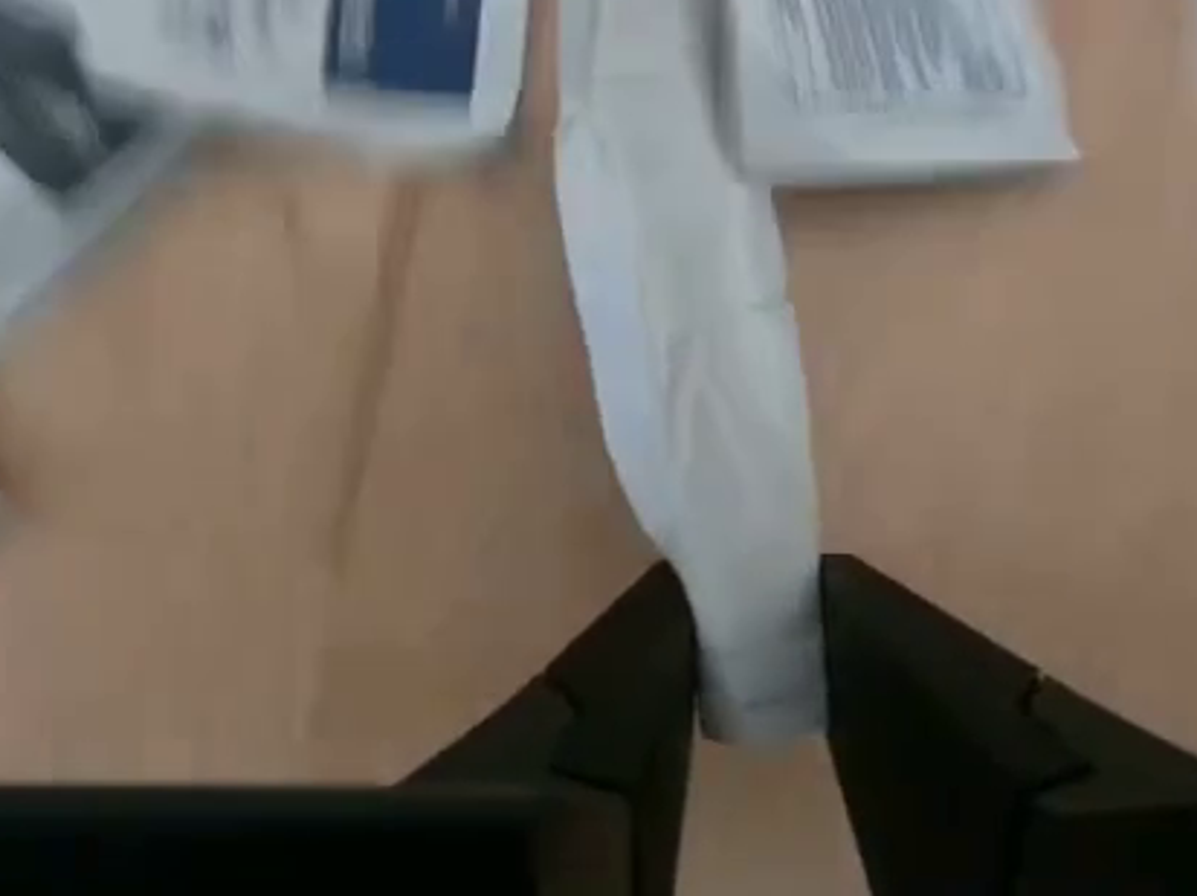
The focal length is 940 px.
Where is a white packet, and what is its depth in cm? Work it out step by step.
Location: (670, 224)
Opposite edges: (585, 343), (786, 300)
Size in pixels = √((786 − 585)² + (343 − 300)²) = 206 px
Real size ≈ 2.7 cm
Depth = focal length × real size ÷ size in pixels = 940 × 2.7 ÷ 206 = 12.3 cm
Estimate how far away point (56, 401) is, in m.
0.118
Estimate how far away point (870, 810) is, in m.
0.087
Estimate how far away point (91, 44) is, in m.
0.112
